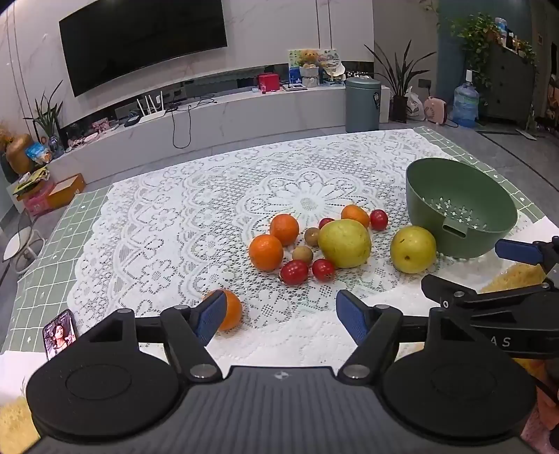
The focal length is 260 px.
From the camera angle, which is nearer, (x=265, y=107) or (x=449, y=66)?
(x=265, y=107)

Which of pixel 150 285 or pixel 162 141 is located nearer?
pixel 150 285

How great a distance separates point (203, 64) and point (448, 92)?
236.3 centimetres

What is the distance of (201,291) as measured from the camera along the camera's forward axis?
0.33m

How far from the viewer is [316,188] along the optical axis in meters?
0.49

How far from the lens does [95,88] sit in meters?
1.39

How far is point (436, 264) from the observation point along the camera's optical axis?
12.77 inches

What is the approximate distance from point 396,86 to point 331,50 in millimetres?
626

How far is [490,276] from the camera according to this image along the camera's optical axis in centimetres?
29.3

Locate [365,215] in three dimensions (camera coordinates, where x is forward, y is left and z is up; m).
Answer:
(0.371, -0.125, 0.027)

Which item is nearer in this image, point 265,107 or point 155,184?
point 155,184

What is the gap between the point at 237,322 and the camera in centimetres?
28.1

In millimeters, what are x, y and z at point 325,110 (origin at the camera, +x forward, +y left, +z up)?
(1741, -330, 902)

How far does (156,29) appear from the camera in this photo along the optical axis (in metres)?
1.21

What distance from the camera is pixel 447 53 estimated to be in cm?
171.0

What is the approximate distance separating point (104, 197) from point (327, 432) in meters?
0.72

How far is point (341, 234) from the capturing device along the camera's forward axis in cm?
30.9

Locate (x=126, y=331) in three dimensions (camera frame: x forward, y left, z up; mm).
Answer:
(73, 52, -33)

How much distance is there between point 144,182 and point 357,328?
63.3cm

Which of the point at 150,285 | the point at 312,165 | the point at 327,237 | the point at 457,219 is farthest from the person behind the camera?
the point at 312,165

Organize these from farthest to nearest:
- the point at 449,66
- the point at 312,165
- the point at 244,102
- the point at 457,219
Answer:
the point at 449,66 → the point at 244,102 → the point at 312,165 → the point at 457,219

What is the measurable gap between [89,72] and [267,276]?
2056 millimetres

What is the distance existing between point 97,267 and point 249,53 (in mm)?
1835
